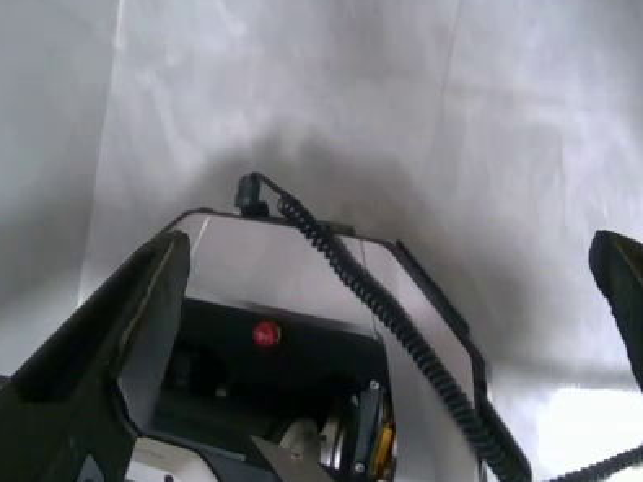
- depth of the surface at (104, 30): 36.4 in.
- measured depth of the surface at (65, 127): 35.6 in.
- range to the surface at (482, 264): 29.0 in.
